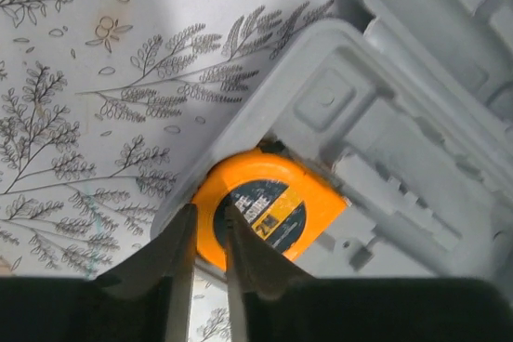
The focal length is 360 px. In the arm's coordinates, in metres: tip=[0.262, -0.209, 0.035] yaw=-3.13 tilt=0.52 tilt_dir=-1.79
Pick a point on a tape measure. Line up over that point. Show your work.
Tape measure: pixel (286, 203)
Spot straight below the gripper: (208, 210)
Offset right in the image ≈ 0.033 m
Offset up in the image ≈ 0.003 m
Image right, in the arm's axes = (cos(yaw), sin(yaw)) = (cos(-3.13), sin(-3.13)) = (-1.000, -0.012)
Image up, in the arm's axes = (-sin(yaw), cos(yaw)) = (0.012, -1.000)
Move = offset right × image right + offset up × image up = 0.033 × (-1.000, -0.012) + 0.003 × (0.012, -1.000) = (-0.033, -0.003) m
Target = tip + move = (0.262, -0.209) + (-0.033, -0.003) = (0.229, -0.212) m
Length of the move = √((-0.033)² + (-0.003)²) = 0.033 m
Lined up already (within 0.02 m)? 0.033 ≥ 0.02, so no
